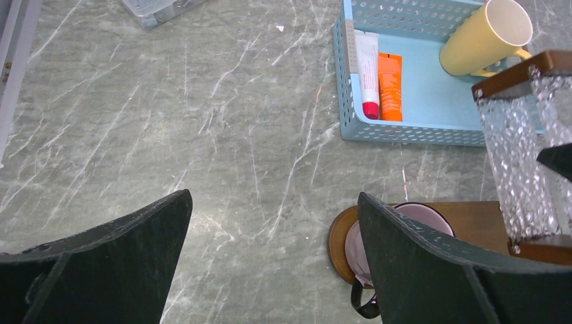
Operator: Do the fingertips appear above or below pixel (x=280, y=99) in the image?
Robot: Below
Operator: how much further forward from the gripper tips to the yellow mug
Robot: 0.313 m
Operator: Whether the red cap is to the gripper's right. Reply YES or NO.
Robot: YES
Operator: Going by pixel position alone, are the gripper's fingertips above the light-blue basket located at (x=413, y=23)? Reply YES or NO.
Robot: NO
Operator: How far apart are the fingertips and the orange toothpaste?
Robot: 0.395 m
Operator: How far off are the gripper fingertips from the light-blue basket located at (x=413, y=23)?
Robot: 0.449 m
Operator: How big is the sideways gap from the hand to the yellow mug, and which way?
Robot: Right: 0.289 m
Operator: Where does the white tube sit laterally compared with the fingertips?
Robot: Right: 0.132 m
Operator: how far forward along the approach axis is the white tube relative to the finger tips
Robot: 0.366 m
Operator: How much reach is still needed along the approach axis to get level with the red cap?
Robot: 0.241 m
